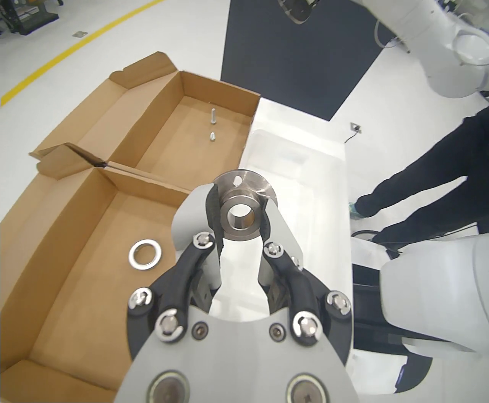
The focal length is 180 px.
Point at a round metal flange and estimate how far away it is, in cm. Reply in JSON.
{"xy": [245, 191], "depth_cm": 13.2}
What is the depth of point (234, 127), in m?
0.48
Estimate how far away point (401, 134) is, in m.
2.00
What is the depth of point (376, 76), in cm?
257.7
